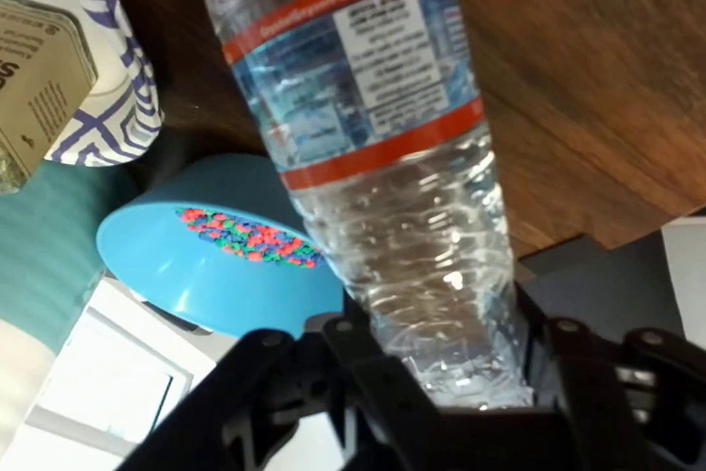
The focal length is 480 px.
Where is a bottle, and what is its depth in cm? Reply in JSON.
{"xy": [353, 70], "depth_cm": 10.4}
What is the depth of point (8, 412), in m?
0.250
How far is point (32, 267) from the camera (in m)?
0.263
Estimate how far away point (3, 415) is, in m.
0.246
